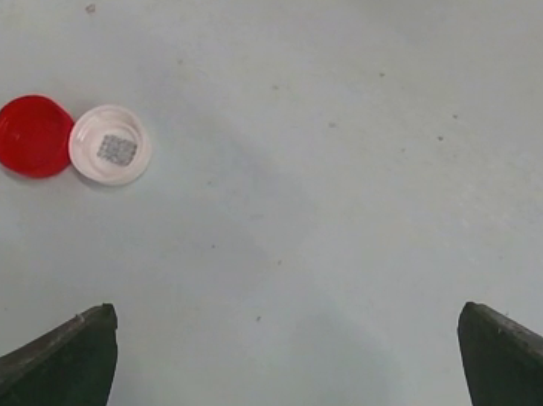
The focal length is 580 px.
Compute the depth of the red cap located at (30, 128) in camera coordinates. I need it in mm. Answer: ~231 mm
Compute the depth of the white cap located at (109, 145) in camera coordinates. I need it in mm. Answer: ~234 mm
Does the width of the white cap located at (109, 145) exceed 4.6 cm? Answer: no
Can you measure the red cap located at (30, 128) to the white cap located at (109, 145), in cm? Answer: ~3.2 cm
